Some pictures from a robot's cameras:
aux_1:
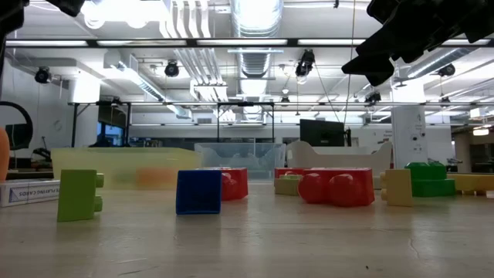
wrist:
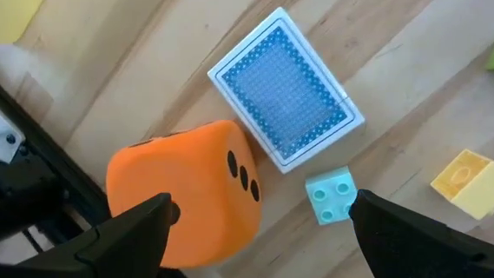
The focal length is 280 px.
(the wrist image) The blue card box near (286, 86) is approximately 66 millimetres in width.
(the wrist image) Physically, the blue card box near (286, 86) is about 92 millimetres in length.
